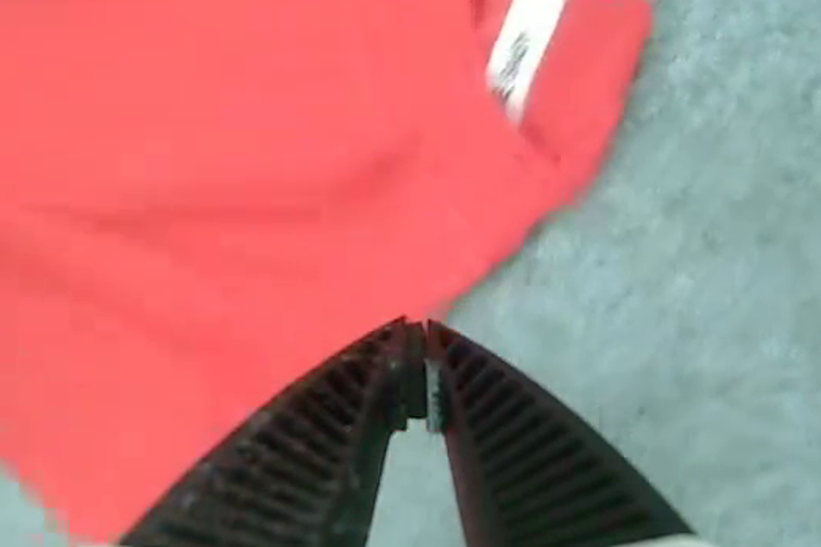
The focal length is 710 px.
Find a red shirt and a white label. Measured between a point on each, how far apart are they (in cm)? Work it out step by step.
Red shirt: pixel (204, 160), depth: about 18.1 cm
White label: pixel (530, 19), depth: about 17.1 cm
Gap in the image plane: about 8.8 cm
Depth gap = 18.1 - 17.1 = 1.0 cm
Total distance = sqrt(gap in the image plane^2 + depth gap^2) = sqrt(8.8^2 + 1.0^2) = 8.9 cm
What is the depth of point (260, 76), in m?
0.174
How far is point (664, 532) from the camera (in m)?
0.083
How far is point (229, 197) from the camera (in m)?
0.185
